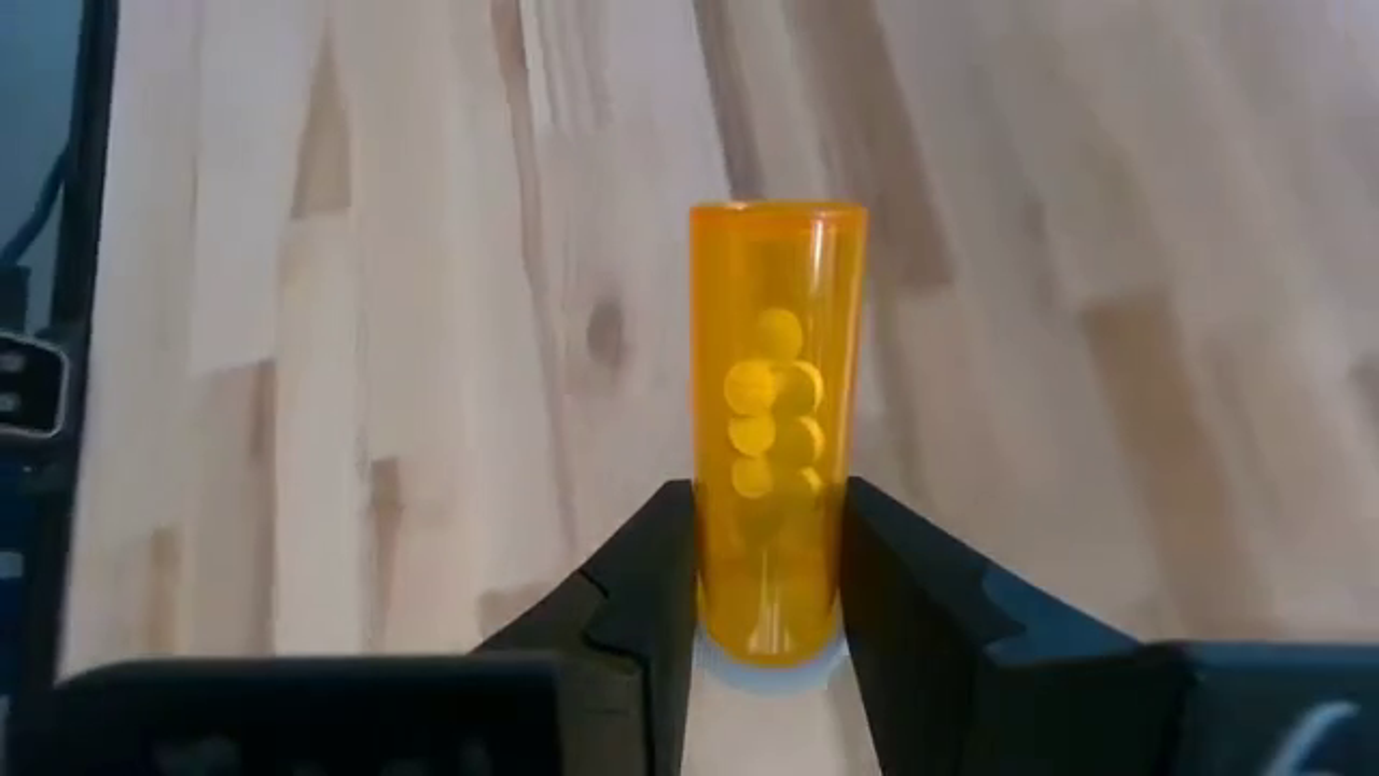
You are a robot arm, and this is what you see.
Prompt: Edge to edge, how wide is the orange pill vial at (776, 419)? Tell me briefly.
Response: About 0.020 metres across.

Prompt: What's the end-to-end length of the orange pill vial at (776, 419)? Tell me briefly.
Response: It comes to about 0.061 metres.

